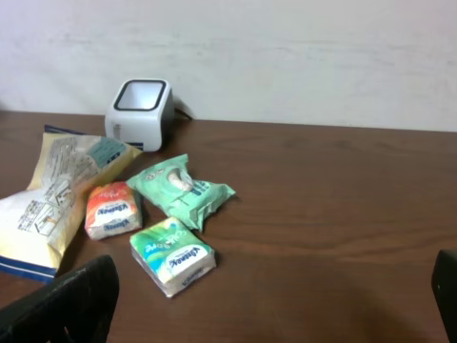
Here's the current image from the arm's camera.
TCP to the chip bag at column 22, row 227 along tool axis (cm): 16
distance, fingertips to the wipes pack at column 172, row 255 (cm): 20
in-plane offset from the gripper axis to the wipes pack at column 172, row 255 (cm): left: 9; down: 11
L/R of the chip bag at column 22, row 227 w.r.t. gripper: left
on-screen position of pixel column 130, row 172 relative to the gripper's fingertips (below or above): above
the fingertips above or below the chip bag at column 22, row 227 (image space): below
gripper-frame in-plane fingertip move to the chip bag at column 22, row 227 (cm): left: 23; down: 9
